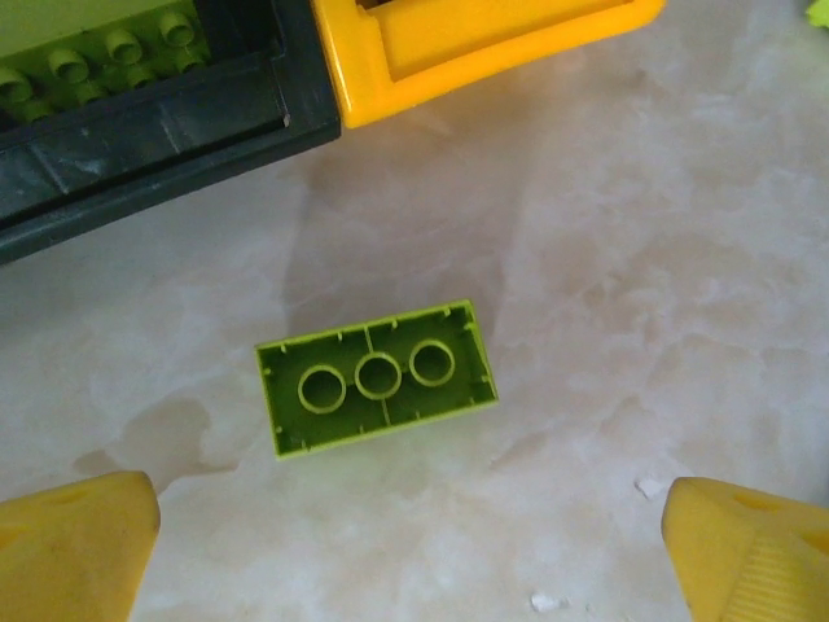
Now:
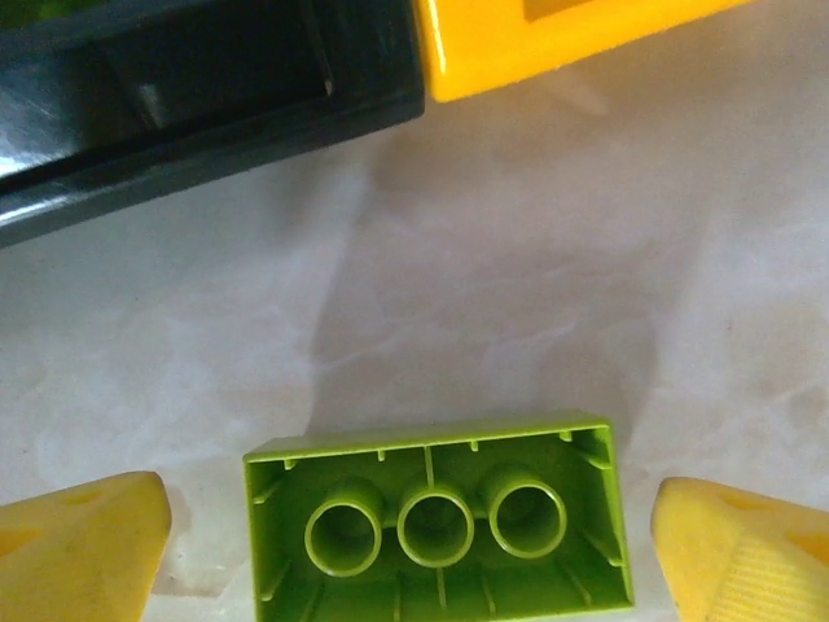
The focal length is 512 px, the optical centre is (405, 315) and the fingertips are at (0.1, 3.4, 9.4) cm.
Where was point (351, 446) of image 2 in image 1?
[321, 332]
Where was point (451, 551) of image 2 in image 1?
[388, 385]
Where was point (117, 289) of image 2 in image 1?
[139, 271]
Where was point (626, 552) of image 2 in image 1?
[490, 372]
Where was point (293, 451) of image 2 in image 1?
[285, 340]
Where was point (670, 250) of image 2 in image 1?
[503, 211]
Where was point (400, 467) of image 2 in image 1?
[352, 347]
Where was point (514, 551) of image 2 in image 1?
[426, 382]
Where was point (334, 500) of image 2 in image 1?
[315, 367]
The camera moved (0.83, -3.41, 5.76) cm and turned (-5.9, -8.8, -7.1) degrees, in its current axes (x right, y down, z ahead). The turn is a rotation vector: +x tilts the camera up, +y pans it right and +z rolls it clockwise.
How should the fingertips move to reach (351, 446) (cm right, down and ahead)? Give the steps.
Same point in image 1: (321, 332)
Lens distortion: small
Corrected for the turn = (321, 332) rotated by (5.9, 8.8, 7.1) degrees = (402, 274)
Parallax in y = 274 − 446 = -172 px
Pixels from centre = 274 − 315 = -41 px
Depth = (focal length × move down − pixels from centre × move ahead) / parallax = (512 × (-3.41) − (-41) × 5.76) / (-172) = (-1745.92 − (-236.16)) / (-172) = -1509.76 / (-172) = 8.8 cm
Right of the camera = (x − centre x) × depth / focal length = (351 − 405) × 8.8 / 512 = -0.9 cm
Down from the camera = (y − centre y) × depth / focal length = (446 − 315) × 8.8 / 512 = 2.3 cm
Offset = (right, down, depth) − fingertips = (-0.9, 2.3, 8.8) − (0.1, 3.4, 9.4) = (-1.0, -1.1, -0.6) cm
Between the fingers? maybe
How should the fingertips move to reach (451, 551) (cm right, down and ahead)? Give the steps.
Same point in image 1: (388, 385)
Lens distortion: small
Corrected for the turn = (388, 385) rotated by (5.9, 8.8, 7.1) degrees = (461, 334)
Parallax in y = 334 − 551 = -217 px
Pixels from centre = 334 − 315 = 19 px
Depth = (focal length × move down − pixels from centre × move ahead) / parallax = (512 × (-3.41) − 19 × 5.76) / (-217) = (-1745.92 − 109.44) / (-217) = -1855.36 / (-217) = 8.6 cm
Right of the camera = (x − centre x) × depth / focal length = (451 − 405) × 8.6 / 512 = 0.8 cm
Down from the camera = (y − centre y) × depth / focal length = (551 − 315) × 8.6 / 512 = 4.0 cm
Offset = (right, down, depth) − fingertips = (0.8, 4.0, 8.6) − (0.1, 3.4, 9.4) = (0.7, 0.6, -0.8) cm
Between the fingers? yes
